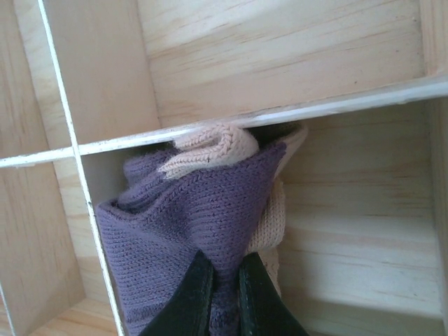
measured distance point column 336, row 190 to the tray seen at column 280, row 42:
5.8 centimeters
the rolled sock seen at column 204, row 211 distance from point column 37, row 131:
16.7 centimeters
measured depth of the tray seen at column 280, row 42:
10.0 centimeters
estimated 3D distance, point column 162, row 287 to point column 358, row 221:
7.3 centimeters
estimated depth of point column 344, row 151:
9.7 centimeters
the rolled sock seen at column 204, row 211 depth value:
7.9 centimeters
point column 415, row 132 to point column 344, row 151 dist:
2.1 centimeters
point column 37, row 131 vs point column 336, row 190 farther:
Point column 37, row 131
